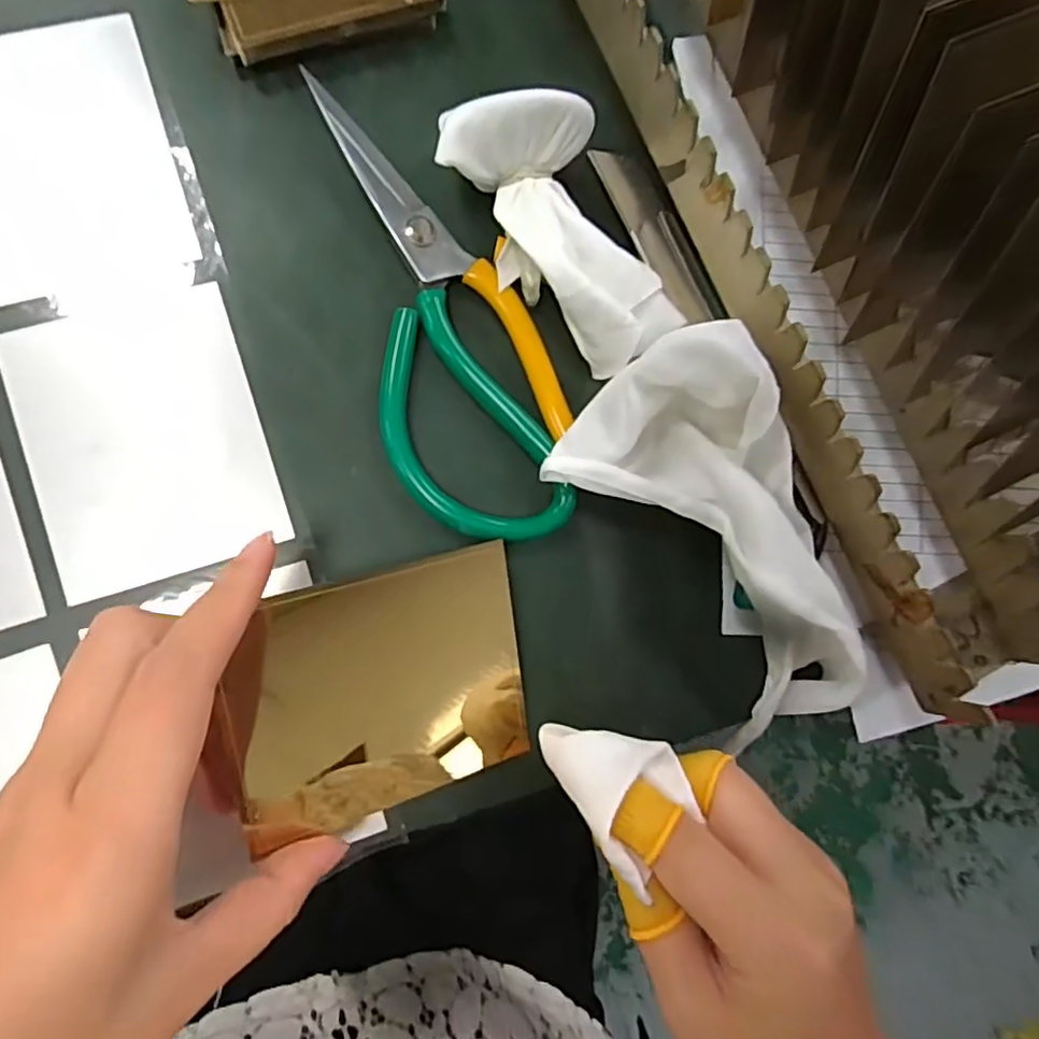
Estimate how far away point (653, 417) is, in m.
0.206
